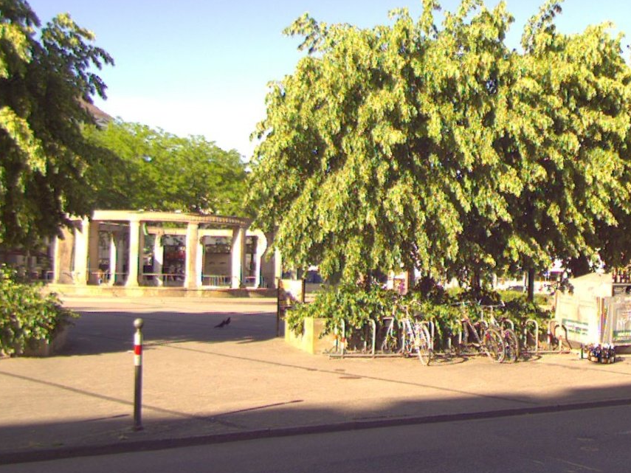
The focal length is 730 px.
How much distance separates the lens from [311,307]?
13861 mm

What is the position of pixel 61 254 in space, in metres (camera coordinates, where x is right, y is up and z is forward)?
(-11.19, -0.84, 34.22)

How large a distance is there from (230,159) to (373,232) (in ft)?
168

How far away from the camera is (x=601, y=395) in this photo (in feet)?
31.4

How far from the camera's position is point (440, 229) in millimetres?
13407

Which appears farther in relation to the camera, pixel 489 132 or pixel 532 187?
pixel 532 187

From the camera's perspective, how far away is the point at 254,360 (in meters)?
12.0

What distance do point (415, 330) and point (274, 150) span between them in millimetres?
4573

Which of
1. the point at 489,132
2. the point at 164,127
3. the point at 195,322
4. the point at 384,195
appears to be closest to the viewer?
the point at 384,195

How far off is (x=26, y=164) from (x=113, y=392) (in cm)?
541

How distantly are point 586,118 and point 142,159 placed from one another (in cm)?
4859

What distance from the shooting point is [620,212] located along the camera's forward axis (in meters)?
16.5

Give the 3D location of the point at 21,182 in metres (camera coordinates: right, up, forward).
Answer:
(-4.80, 0.84, 12.84)

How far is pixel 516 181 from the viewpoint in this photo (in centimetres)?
1323

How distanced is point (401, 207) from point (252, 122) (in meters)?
3.33

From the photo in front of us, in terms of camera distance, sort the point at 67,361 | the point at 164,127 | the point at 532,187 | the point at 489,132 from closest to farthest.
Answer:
the point at 67,361 → the point at 489,132 → the point at 532,187 → the point at 164,127

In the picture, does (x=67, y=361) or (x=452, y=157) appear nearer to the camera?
(x=67, y=361)

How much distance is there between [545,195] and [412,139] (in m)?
3.50

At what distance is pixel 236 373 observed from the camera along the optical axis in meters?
10.7

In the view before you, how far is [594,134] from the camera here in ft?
50.1

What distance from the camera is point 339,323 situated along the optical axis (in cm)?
1299

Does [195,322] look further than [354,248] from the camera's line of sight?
Yes

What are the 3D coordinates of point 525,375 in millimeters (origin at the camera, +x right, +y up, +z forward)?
(3248, -2064, 10842)
